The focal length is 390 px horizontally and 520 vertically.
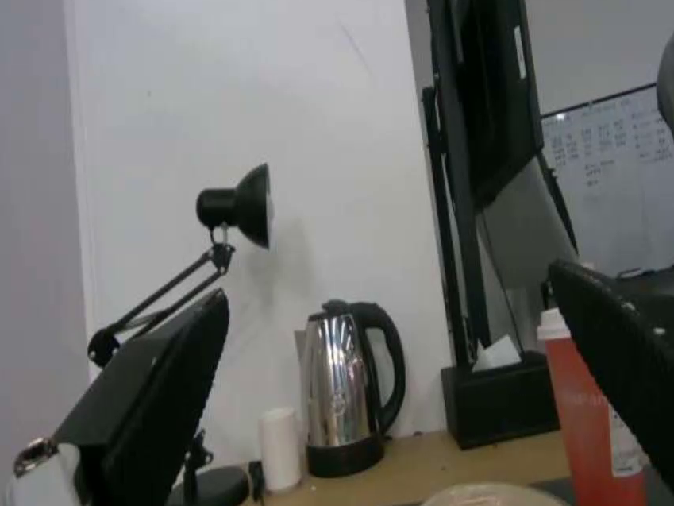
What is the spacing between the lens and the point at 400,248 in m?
0.858

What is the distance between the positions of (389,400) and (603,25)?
3308 millimetres

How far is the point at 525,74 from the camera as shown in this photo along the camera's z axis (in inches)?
30.61

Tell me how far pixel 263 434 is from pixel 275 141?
49.3 centimetres

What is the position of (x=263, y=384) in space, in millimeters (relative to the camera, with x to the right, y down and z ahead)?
(-166, 228, 906)

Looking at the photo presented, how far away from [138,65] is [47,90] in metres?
0.206

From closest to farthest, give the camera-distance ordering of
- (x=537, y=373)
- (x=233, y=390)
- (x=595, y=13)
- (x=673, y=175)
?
(x=537, y=373)
(x=233, y=390)
(x=673, y=175)
(x=595, y=13)

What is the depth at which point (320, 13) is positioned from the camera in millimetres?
919

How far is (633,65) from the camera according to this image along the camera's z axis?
285.4cm

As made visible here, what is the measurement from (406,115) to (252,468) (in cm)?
64.0

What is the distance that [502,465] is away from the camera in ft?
2.012

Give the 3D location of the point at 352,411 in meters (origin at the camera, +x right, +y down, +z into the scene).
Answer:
(0.030, 0.220, 0.719)

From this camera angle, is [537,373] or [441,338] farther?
[441,338]

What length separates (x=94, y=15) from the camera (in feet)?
3.373

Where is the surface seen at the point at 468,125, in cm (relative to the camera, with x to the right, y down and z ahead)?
(36.8, -26.5, 106.3)

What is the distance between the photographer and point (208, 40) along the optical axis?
96.8 cm

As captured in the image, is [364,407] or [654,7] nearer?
[364,407]

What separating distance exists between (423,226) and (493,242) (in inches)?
54.07

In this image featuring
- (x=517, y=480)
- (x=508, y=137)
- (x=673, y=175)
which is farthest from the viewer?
(x=673, y=175)

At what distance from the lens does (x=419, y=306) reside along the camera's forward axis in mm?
844

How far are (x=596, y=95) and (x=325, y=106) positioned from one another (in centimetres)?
292.4

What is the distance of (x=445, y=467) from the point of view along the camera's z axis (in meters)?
0.652

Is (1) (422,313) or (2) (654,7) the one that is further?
(2) (654,7)
